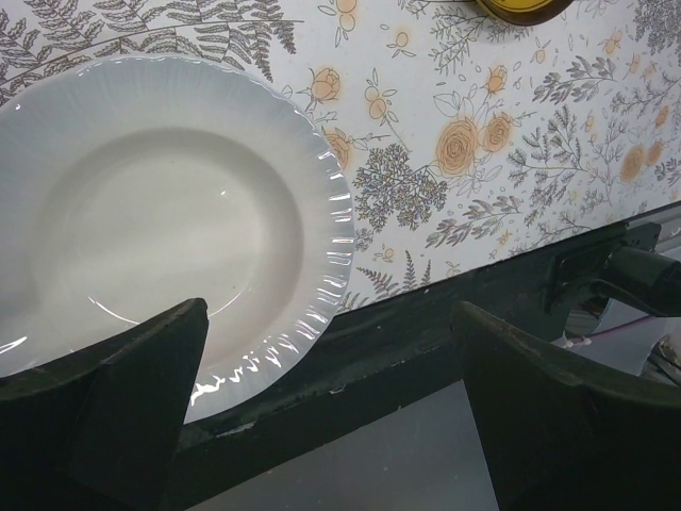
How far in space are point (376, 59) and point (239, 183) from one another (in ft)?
0.358

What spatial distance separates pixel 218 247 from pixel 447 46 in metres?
0.192

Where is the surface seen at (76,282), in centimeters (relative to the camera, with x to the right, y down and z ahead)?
(-12.7, 1.2, 20.6)

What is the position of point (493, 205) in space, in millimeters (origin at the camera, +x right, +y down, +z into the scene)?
(134, -44, 345)

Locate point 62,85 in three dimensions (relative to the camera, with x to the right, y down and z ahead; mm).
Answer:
(-96, -62, 147)

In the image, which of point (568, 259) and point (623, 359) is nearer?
point (568, 259)

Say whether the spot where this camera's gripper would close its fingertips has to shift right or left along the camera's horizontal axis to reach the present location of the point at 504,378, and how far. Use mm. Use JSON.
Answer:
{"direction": "right", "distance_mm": 45}

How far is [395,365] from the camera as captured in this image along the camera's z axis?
358 mm

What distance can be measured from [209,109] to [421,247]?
0.639ft

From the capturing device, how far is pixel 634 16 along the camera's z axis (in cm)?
34.8

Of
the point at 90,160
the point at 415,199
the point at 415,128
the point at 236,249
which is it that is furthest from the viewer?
the point at 415,199

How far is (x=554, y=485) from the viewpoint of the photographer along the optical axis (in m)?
0.082

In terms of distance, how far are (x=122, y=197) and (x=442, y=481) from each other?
462 millimetres

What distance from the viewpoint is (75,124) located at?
158mm

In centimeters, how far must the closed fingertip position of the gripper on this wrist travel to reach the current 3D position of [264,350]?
10.5

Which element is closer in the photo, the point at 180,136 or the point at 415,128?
the point at 180,136

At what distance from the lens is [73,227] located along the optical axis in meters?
0.198

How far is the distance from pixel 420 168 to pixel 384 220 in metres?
0.044

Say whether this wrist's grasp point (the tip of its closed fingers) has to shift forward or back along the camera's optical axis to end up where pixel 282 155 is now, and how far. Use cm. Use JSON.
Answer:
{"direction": "forward", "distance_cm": 5.4}

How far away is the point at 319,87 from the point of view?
234 millimetres

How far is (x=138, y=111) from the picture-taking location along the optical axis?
6.64 inches

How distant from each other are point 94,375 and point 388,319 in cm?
27.0

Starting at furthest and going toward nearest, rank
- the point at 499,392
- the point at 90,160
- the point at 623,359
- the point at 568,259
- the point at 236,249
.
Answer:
the point at 623,359 > the point at 568,259 > the point at 236,249 > the point at 90,160 > the point at 499,392

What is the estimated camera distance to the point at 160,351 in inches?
4.29

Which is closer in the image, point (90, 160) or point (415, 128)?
point (90, 160)

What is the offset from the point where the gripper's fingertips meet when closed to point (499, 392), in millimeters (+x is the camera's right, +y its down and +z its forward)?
(45, 17, -41)

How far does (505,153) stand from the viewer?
330 mm
